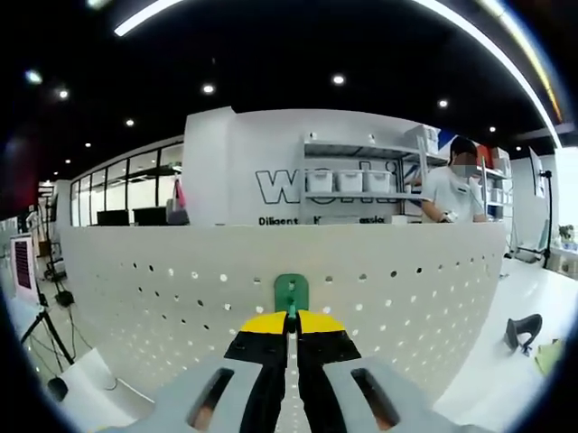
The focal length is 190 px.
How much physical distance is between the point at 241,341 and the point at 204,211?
2.573 m

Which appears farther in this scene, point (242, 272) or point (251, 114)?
point (251, 114)

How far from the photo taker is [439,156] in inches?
72.89

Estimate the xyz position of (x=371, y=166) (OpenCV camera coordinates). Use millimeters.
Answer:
(1133, -811, 2471)

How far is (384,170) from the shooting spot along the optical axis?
2.473 metres

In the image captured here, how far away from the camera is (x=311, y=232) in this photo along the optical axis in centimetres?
12.7

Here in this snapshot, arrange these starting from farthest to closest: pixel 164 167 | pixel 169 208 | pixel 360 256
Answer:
pixel 164 167 → pixel 169 208 → pixel 360 256

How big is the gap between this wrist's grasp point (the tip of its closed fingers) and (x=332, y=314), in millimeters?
26

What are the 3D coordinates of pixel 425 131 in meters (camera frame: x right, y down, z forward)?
(1.798, -1.240, 1.878)

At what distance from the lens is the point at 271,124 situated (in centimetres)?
244.9

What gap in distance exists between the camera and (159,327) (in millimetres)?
143

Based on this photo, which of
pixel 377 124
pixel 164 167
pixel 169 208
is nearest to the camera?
pixel 169 208

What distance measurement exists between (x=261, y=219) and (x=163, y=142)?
8.935 feet

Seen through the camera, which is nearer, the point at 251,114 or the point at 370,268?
the point at 370,268

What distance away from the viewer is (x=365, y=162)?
2466mm

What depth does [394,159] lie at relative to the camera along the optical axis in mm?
2352

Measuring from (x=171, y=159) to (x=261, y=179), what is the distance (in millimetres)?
2070

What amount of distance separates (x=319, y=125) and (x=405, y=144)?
4.414 ft

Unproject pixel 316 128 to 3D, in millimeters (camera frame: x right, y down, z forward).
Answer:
(345, -1338, 2443)

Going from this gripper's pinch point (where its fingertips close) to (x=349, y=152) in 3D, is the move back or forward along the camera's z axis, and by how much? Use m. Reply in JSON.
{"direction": "forward", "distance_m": 2.056}

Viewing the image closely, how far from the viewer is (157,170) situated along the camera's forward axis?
9.878 ft

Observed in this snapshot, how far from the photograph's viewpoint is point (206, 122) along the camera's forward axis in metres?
2.252

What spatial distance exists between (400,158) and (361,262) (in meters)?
2.795

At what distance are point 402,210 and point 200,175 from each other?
2902 mm

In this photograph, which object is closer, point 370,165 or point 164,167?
point 370,165

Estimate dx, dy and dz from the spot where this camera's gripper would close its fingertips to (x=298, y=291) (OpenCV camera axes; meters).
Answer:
(-0.007, -0.007, 0.001)

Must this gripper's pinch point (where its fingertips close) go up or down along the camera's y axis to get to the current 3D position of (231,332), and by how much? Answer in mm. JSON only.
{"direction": "down", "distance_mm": 38}
